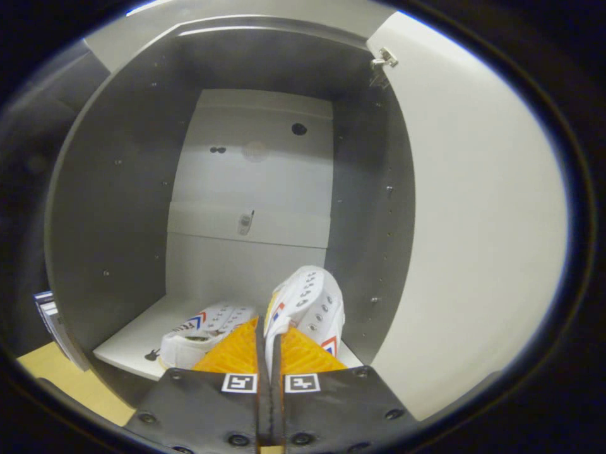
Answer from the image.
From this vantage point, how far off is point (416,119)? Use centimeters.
16.8 cm.
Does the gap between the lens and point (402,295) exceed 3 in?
Yes.
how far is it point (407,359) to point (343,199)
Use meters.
0.304 m.
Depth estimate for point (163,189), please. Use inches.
12.1 in.
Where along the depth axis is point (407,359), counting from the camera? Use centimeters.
13.1 cm.
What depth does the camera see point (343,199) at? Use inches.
14.5 in.
